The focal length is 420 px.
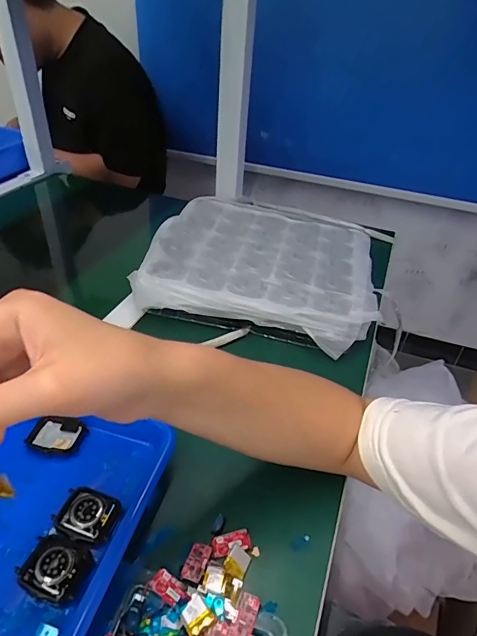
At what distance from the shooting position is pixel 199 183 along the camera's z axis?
1.180 meters

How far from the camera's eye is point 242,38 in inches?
24.06

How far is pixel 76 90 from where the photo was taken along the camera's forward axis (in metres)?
1.042

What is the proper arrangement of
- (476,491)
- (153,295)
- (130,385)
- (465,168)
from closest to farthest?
1. (130,385)
2. (476,491)
3. (153,295)
4. (465,168)

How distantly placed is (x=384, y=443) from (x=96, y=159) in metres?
0.904

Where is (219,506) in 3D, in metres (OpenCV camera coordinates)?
(-0.016, 0.159, 0.357)

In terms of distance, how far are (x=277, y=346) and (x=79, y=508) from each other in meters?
0.285

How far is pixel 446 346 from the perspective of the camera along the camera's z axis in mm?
1265

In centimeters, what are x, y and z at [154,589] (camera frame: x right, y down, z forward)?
(-5.9, 18.9, 29.5)

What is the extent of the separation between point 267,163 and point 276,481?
0.851m

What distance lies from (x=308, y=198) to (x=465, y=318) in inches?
21.97

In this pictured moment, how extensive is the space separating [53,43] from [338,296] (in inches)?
36.64

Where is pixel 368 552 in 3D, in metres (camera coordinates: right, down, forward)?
(0.201, 0.361, 0.652)

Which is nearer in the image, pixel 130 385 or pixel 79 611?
pixel 130 385

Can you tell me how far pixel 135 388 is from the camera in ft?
0.680

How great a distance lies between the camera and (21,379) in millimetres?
185

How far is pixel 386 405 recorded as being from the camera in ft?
1.098

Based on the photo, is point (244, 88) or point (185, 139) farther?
point (185, 139)

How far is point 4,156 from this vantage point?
2.664 ft

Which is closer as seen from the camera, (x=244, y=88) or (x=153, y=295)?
(x=153, y=295)

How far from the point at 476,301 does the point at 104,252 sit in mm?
963

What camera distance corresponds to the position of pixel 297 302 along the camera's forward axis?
0.501 metres

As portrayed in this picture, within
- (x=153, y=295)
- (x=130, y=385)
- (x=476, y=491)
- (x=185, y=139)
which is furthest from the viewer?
(x=185, y=139)
